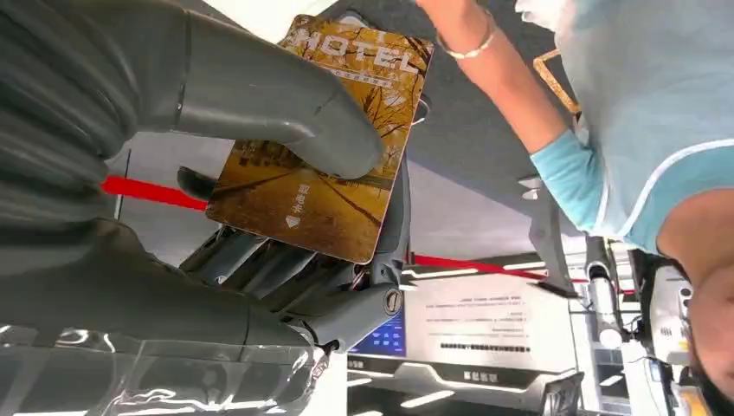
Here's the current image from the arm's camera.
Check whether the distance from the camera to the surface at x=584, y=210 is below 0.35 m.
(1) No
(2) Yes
1
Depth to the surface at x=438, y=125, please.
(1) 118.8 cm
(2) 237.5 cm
2
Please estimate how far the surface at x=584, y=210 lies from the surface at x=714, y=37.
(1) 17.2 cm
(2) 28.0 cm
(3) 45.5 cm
2
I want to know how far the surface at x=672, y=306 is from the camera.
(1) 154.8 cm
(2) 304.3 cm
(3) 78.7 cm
1
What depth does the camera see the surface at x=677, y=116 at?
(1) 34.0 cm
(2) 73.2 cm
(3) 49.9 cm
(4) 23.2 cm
3
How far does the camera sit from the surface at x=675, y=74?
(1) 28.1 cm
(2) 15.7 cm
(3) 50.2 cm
3
